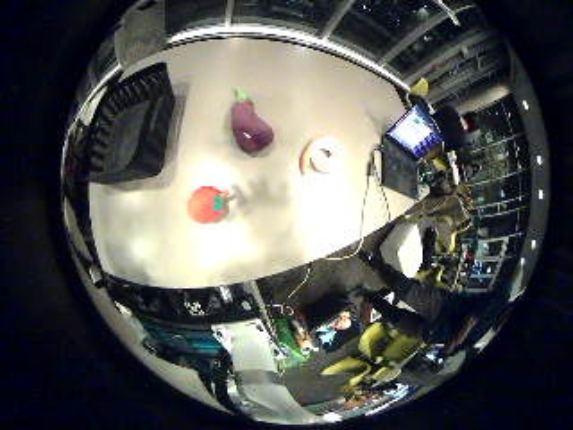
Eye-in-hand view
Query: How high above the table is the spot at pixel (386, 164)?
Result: 0.016 m.
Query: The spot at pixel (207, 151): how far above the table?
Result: 0.000 m.
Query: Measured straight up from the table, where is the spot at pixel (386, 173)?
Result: 0.016 m.
